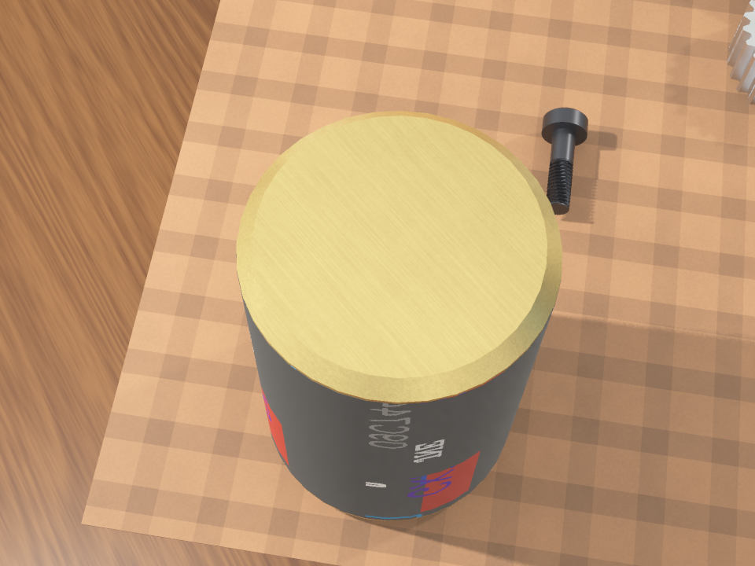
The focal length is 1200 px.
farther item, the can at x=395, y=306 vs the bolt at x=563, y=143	The bolt.
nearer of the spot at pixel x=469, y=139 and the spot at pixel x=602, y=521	The spot at pixel x=469, y=139.
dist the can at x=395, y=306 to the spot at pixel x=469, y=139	1.8 inches.
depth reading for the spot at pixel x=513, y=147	16.1 inches.
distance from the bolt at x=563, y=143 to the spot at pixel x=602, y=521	4.9 inches.
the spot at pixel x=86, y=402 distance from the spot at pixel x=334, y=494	30.0 inches.
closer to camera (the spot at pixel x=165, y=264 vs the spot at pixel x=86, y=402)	The spot at pixel x=165, y=264.
